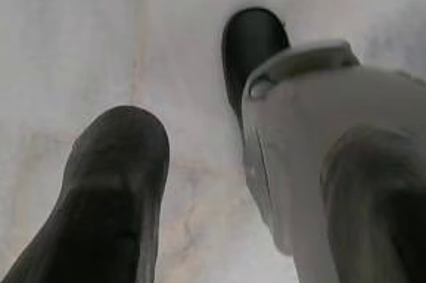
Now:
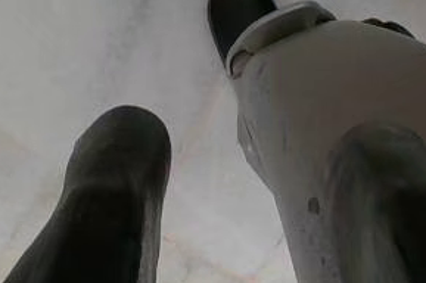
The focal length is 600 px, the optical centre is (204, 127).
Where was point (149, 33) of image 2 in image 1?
out of view
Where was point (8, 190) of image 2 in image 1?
out of view
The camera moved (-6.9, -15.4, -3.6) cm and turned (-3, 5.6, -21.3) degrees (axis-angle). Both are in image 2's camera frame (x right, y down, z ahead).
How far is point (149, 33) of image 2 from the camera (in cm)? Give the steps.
Same point in image 1: out of view, so can't triangulate
Depth ≈ 60.8 cm
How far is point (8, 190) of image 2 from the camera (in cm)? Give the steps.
Same point in image 1: out of view, so can't triangulate
Depth ≈ 65.2 cm
